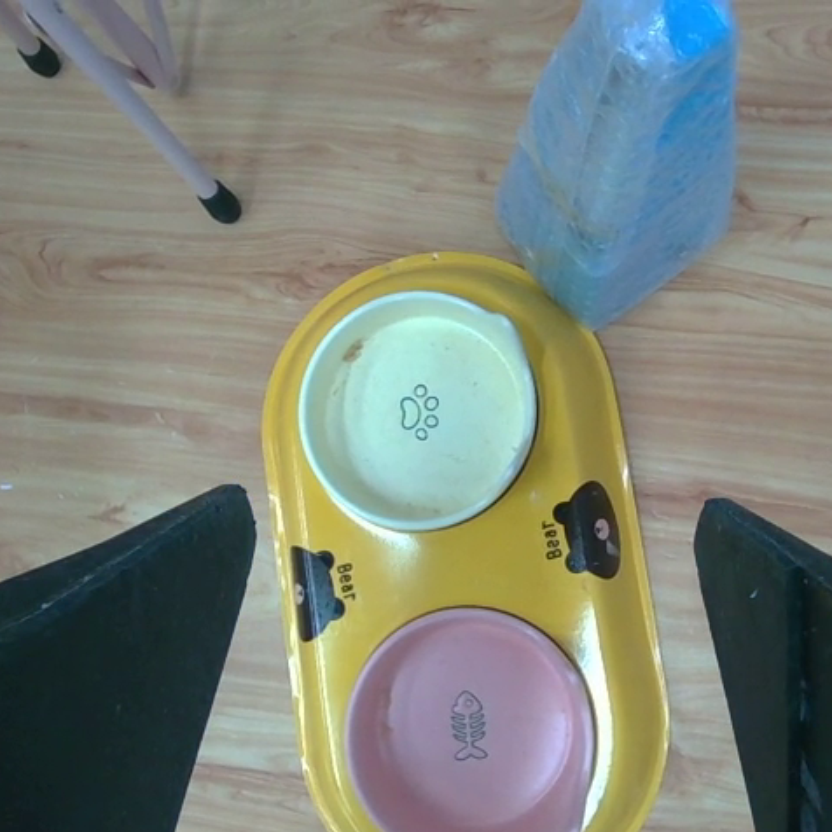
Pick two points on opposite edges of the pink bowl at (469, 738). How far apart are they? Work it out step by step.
Physical size ~ 12.7 cm
Edge pixels: (346, 723), (593, 723)
Size in pixels = 593 - 346 = 247 px
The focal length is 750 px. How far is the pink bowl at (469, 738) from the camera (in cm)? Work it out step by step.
Distance = focal length * physical size / size in pixels = 750 * 12.7 / 247 = 38.6 cm
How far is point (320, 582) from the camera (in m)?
0.402
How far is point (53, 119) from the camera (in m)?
0.510
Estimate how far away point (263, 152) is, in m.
0.491
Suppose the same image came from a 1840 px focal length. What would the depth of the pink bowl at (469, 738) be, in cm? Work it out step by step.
Distance = focal length * physical size / size in pixels = 1840 * 12.7 / 247 = 94.6 cm
